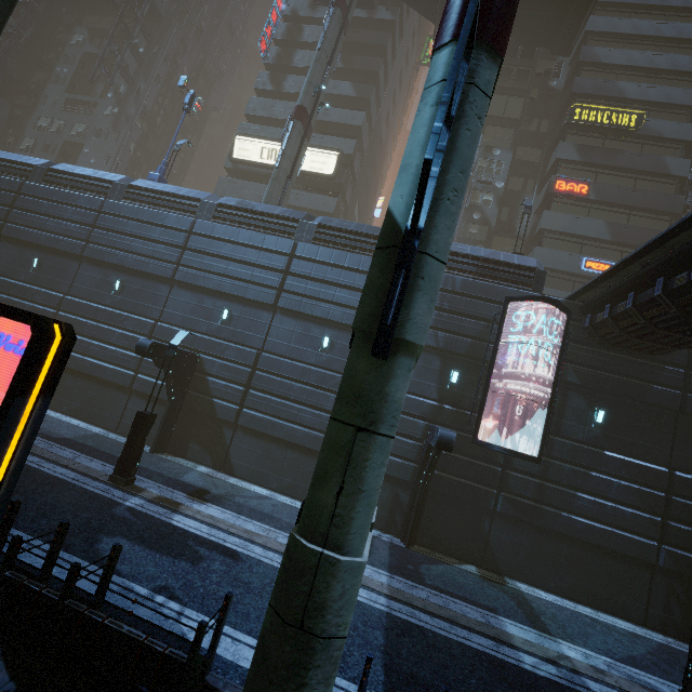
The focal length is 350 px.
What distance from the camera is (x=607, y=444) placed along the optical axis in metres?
14.3

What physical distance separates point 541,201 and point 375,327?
30961 millimetres

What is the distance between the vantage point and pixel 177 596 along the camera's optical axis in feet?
24.0

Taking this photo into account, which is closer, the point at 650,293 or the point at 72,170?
the point at 650,293

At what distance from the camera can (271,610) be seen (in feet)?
10.3

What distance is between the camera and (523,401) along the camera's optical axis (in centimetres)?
1504

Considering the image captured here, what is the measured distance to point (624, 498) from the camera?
13.7 meters

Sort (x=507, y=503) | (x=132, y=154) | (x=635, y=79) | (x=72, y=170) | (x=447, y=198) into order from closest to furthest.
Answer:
(x=447, y=198) < (x=507, y=503) < (x=72, y=170) < (x=635, y=79) < (x=132, y=154)

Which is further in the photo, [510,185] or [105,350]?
[510,185]

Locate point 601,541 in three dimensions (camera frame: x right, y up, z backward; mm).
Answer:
(9983, -7619, -13508)

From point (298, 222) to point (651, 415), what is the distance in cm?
1830

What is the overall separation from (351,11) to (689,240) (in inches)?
1122

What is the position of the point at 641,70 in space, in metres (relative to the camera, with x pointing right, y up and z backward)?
(23.38, 21.76, -27.36)

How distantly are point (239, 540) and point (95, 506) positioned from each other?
165 inches

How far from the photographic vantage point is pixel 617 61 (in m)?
27.5

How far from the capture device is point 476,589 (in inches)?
469

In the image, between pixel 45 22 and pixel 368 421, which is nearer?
pixel 368 421

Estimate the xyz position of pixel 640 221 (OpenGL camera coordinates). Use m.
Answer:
(21.56, 9.14, -25.31)

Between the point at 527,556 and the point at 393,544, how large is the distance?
547cm

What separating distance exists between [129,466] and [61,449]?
3938 millimetres

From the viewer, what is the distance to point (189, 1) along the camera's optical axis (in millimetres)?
42938

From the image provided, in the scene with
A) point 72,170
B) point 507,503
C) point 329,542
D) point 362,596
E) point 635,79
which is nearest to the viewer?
point 329,542

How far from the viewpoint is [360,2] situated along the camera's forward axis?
32562 mm
